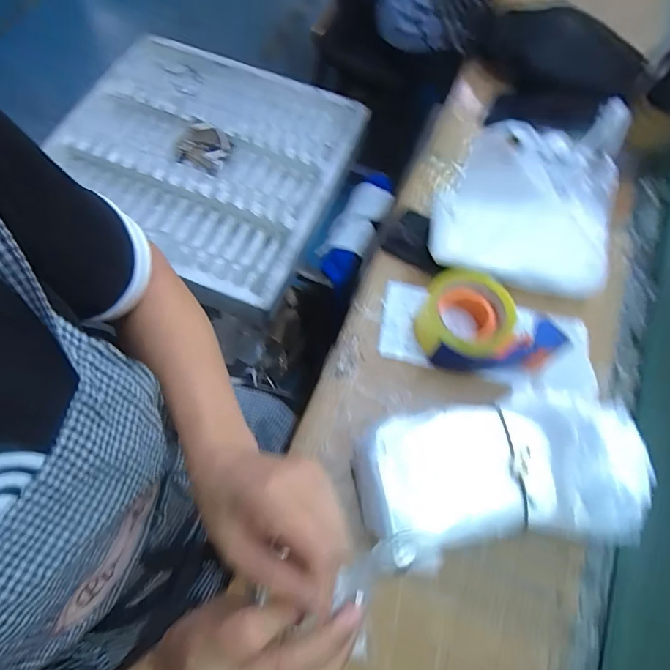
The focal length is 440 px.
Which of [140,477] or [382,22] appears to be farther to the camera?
[382,22]

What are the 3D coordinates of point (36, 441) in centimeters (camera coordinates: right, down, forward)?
(-15.7, 5.6, 22.0)

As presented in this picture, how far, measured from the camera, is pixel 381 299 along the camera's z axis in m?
0.574

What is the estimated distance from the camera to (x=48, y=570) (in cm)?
22.8

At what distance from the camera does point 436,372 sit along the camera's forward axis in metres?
0.538

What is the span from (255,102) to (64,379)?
929 millimetres

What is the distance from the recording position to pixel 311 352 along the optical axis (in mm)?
1095

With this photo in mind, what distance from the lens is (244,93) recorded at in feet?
3.253

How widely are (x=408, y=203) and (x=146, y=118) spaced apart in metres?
0.660

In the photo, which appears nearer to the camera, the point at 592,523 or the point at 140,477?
the point at 140,477

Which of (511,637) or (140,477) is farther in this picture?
(511,637)

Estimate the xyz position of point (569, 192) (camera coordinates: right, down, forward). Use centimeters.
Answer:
(28.0, -17.0, 55.7)

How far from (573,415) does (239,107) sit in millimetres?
908

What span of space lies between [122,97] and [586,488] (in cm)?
106.7

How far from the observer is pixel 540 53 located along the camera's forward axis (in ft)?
2.440

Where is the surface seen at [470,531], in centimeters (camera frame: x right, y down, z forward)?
(12.7, 18.7, 41.9)

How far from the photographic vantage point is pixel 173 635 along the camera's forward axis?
0.895ft

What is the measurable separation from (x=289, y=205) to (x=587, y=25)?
549mm

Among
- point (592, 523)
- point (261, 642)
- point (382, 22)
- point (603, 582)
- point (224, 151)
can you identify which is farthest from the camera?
point (382, 22)

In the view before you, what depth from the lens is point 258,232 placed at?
0.862 metres

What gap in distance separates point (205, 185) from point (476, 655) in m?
0.827

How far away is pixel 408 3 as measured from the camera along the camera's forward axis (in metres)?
0.961

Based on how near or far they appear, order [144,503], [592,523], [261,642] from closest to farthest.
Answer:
[261,642] < [144,503] < [592,523]
